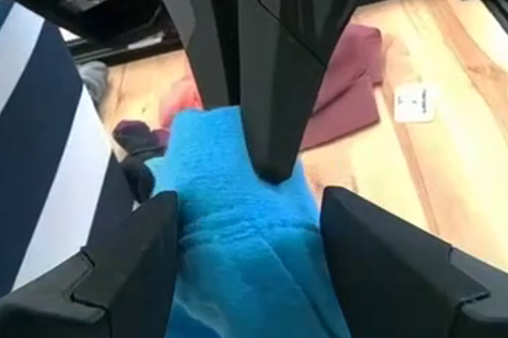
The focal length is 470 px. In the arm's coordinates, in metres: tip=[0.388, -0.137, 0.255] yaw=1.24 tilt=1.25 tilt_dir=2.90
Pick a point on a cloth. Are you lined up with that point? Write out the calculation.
Cloth: at (257, 325)
Where the gripper would land, going straight down: (257, 210)
Error right in the image ≈ -0.003 m
Error up in the image ≈ -0.022 m
Image right, in the arm's axes = (cos(yaw), sin(yaw)) = (cos(1.24), sin(1.24)) = (0.325, 0.946)
Image up, in the arm's axes = (-sin(yaw), cos(yaw)) = (-0.946, 0.325)
Move = error right * image right + error up * image up = -0.003 * (0.325, 0.946) + (-0.022) * (-0.946, 0.325) = (0.020, -0.010) m
New position = tip + move = (0.388, -0.137) + (0.020, -0.010) = (0.408, -0.147) m
Distance to move = sqrt(0.020^2 + (-0.010)^2) = 0.022 m
Lined up (within 0.02 m)? 0.022 >= 0.02, so no
